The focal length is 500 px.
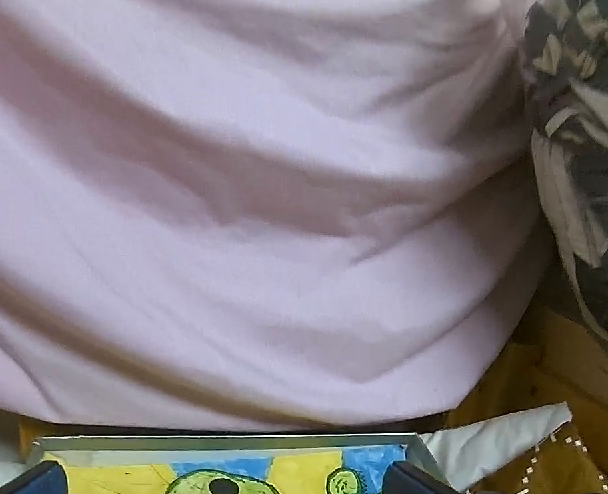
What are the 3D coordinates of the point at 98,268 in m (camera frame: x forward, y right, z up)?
(0.336, -0.147, -0.012)

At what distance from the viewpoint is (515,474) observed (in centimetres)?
36.6

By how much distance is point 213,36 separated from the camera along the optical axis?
15.42 inches

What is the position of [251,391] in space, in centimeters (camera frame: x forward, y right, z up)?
(38.5, -4.2, -11.6)

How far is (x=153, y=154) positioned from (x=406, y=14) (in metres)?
0.295

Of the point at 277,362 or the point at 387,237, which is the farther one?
the point at 387,237

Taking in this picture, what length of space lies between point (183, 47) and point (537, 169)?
14.13 inches

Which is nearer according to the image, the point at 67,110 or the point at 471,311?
the point at 67,110

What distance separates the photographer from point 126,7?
353 mm

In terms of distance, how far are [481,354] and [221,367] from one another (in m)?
0.306

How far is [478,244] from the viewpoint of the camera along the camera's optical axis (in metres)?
0.524

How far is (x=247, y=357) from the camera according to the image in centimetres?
39.3

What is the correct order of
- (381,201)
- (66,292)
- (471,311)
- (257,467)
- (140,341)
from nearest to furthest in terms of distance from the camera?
(66,292) < (140,341) < (257,467) < (381,201) < (471,311)

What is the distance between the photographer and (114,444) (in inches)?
14.23

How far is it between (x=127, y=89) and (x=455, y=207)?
35.7cm

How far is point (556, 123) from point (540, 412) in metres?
0.273

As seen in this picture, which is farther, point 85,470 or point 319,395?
point 319,395

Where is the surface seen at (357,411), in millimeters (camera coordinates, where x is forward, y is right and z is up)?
(436, 51, -149)

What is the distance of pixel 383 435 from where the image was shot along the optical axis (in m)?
0.436

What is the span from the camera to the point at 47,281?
0.998ft

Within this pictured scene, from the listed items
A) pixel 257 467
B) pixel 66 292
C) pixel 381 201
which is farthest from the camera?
pixel 381 201

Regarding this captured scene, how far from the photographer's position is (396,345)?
1.516 feet

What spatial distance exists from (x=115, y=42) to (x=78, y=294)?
0.192 meters
